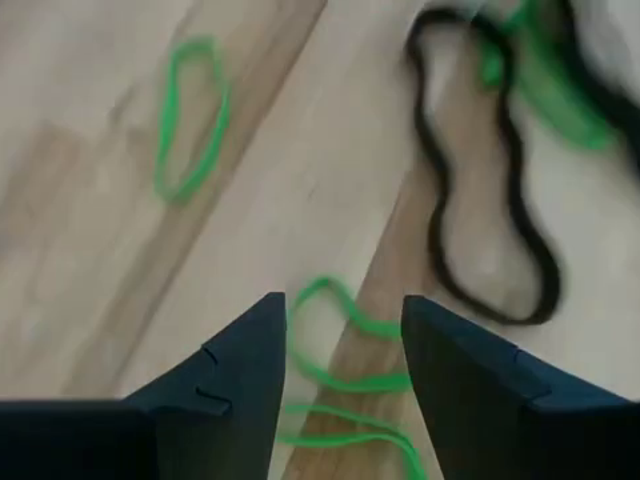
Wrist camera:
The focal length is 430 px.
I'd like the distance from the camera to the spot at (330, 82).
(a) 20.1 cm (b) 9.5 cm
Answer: a
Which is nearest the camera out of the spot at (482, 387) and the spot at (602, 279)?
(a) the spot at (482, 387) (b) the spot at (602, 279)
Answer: a
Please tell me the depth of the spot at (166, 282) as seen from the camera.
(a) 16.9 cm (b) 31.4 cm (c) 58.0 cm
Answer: a
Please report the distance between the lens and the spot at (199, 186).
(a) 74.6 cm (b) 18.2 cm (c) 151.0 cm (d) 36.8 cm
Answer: b
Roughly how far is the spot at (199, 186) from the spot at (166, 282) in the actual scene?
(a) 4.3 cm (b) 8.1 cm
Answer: a
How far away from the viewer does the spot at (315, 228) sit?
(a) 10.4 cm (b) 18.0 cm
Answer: b
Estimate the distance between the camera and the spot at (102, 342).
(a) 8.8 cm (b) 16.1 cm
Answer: b
